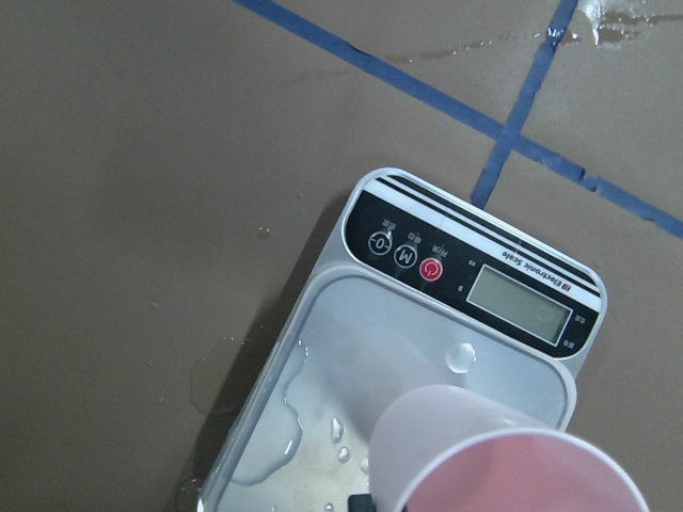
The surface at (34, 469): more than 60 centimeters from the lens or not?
no

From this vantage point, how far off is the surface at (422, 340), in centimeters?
The surface at (422, 340) sits about 23.7 centimeters away.

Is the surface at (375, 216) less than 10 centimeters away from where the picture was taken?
no

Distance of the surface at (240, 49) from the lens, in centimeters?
26.0 centimeters or so.

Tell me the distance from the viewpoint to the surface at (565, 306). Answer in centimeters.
I'd say 25.7 centimeters.

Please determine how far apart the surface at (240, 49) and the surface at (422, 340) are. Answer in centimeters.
17.6 centimeters or so.

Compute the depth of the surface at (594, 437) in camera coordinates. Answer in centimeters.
It's about 28.2 centimeters away.

